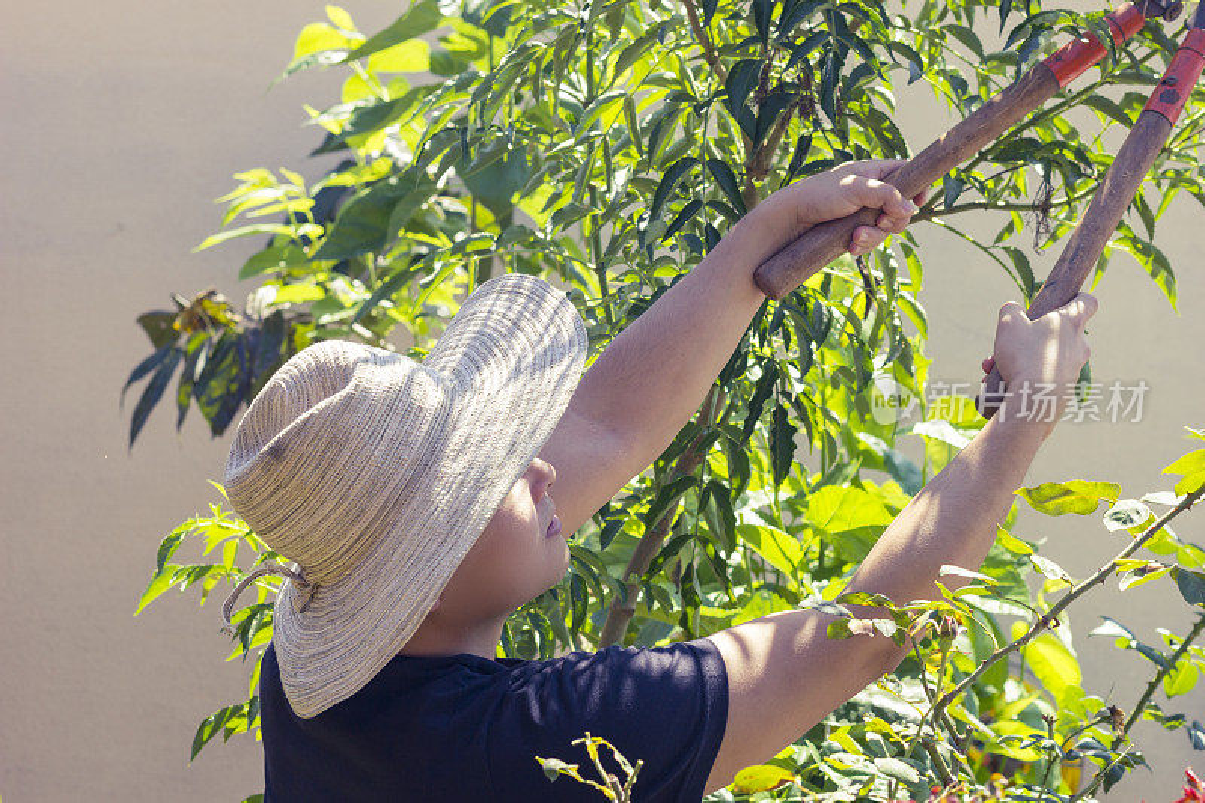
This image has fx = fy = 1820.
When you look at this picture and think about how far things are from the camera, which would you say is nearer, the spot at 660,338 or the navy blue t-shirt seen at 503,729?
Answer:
The navy blue t-shirt seen at 503,729.
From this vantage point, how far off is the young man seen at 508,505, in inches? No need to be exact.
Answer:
Approx. 60 in.
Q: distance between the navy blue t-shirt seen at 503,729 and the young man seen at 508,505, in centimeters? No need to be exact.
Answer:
Approx. 20 cm.
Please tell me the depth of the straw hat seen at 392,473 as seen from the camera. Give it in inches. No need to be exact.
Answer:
Approx. 58 in.
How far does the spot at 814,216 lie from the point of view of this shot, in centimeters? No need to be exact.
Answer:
Approx. 164 cm.
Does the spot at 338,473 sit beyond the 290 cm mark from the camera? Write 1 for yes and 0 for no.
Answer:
0
